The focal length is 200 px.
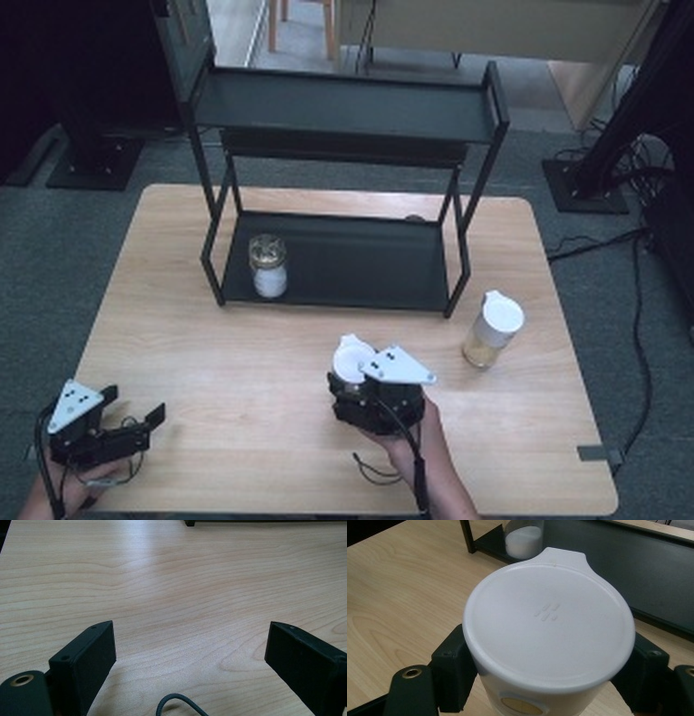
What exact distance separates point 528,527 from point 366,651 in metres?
0.246

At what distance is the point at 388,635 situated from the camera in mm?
234

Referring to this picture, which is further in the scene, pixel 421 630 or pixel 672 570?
pixel 672 570

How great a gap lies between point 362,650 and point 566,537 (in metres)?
0.332

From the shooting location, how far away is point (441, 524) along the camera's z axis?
0.405 m

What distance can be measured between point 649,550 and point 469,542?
28.9 centimetres

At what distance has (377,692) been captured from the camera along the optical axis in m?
0.192

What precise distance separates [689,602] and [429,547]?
401mm

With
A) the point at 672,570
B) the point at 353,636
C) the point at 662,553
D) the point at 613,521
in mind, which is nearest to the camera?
the point at 353,636

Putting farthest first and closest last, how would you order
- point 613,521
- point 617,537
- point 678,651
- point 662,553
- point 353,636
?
point 613,521 > point 617,537 > point 662,553 > point 353,636 > point 678,651

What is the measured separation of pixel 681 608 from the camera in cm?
23.3

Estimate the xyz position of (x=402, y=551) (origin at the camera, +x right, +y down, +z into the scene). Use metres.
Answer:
(-0.204, -0.115, 0.343)

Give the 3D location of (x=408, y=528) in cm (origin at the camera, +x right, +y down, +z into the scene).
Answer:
(-22.3, -18.0, 39.7)

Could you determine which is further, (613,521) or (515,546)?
(613,521)

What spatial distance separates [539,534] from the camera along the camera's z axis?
0.281m

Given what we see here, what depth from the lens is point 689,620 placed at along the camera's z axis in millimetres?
221

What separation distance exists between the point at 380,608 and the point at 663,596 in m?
0.368

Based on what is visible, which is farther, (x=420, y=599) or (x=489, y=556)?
(x=489, y=556)

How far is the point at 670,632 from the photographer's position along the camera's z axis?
0.737 ft

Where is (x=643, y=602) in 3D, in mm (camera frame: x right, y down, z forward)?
(153, -19, 241)

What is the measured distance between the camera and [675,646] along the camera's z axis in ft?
0.704

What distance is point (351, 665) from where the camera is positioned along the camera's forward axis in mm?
211

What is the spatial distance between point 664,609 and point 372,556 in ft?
1.473
